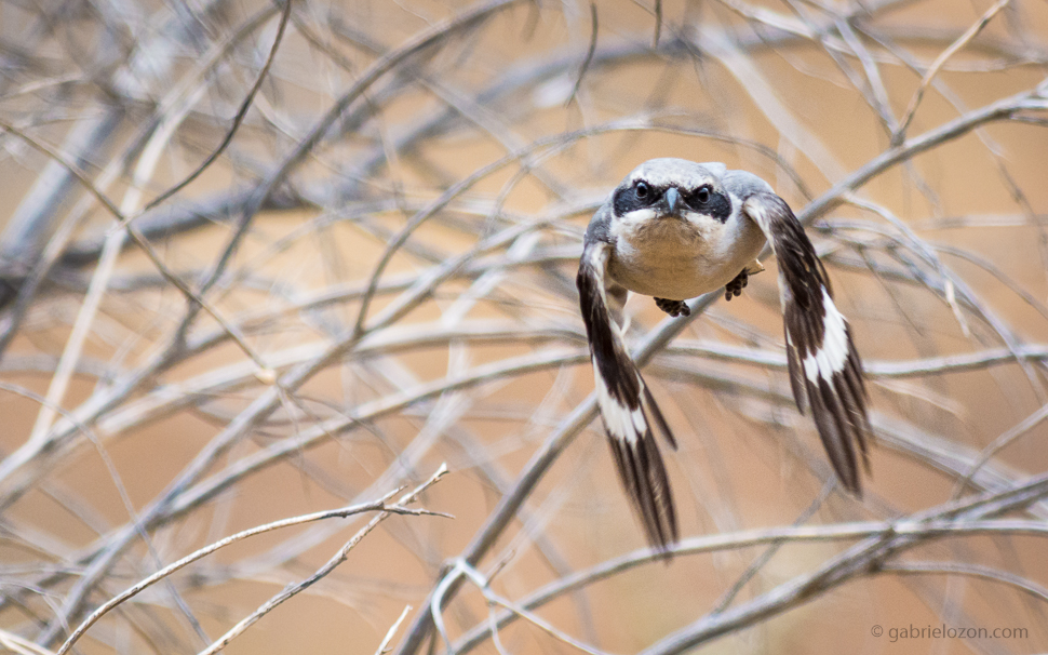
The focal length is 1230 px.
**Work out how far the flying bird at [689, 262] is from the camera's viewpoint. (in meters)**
From the lens, the flying bird at [689, 262] is about 0.339 m away.

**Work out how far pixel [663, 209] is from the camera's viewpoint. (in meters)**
From the lens, pixel [663, 209] is about 0.341 m away.

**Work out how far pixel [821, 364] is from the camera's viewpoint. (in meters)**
From the lens, pixel [821, 364] is about 0.324 m away.

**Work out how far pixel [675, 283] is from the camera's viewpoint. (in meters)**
From the lens, pixel [675, 283] is about 0.336 m away.

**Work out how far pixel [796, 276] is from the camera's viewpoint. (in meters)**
From the lens, pixel [796, 276] is about 0.329 m away.

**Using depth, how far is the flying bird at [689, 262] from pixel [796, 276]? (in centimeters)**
Pixel [796, 276] lies at a distance from the flying bird at [689, 262] of about 2.9 cm.

